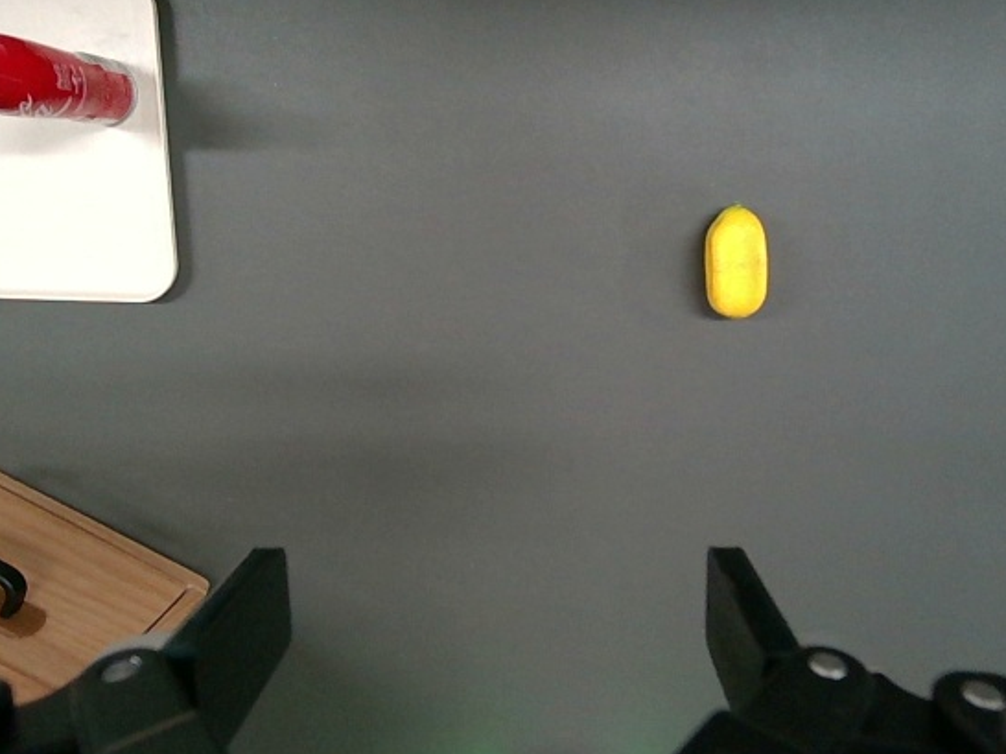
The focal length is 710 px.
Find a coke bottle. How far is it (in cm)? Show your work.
Location: (11, 76)
Edge pixels: (24, 115), (41, 45)
Size in the image = √((41 - 24)² + (115 - 45)²) = 72 px
Actual size ≈ 4.9 cm
Depth = focal length × actual size / size in the image = 710 × 4.9 / 72 = 48.3 cm
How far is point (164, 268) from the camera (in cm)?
59.6
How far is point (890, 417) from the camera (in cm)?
60.5
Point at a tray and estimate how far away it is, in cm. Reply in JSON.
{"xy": [52, 207], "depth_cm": 59.1}
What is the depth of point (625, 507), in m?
0.628
